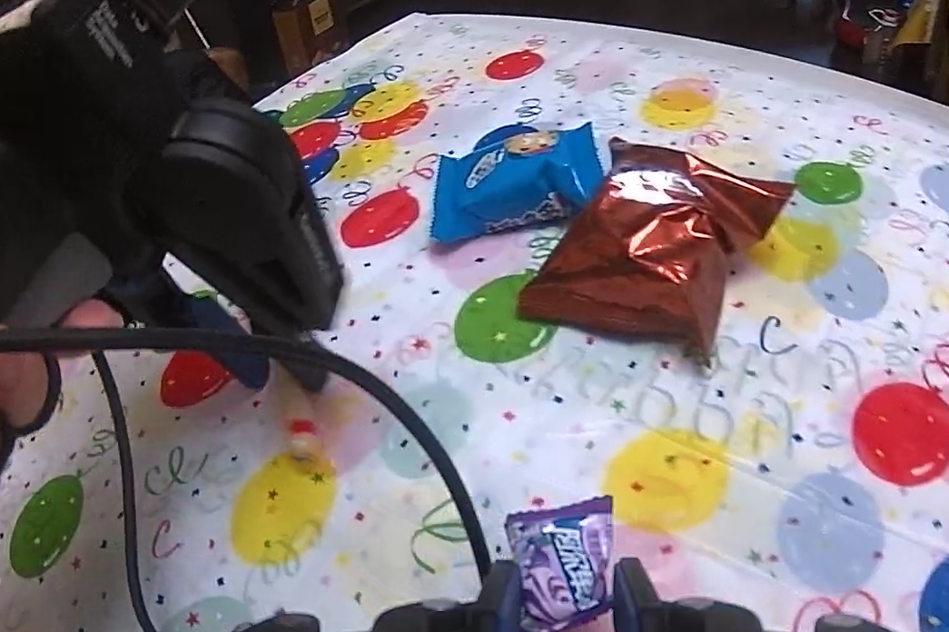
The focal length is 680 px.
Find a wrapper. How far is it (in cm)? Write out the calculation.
Pixel: (640, 266)
Opposite edges: (583, 212), (724, 285)
Size in the image = sqrt((724 - 583)^2 + (285 - 212)^2) = 159 px
Physical size: about 6.1 cm
Depth = focal length * physical size / size in the image = 680 * 6.1 / 159 = 26.1 cm
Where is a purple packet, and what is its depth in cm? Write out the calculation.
Pixel: (560, 549)
Opposite edges: (558, 509), (576, 626)
Size in the image = sqrt((576 - 558)^2 + (626 - 509)^2) = 118 px
Physical size: about 2.5 cm
Depth = focal length * physical size / size in the image = 680 * 2.5 / 118 = 14.4 cm
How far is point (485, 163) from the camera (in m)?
0.301
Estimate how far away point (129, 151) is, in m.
0.120
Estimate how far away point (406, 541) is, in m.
0.221
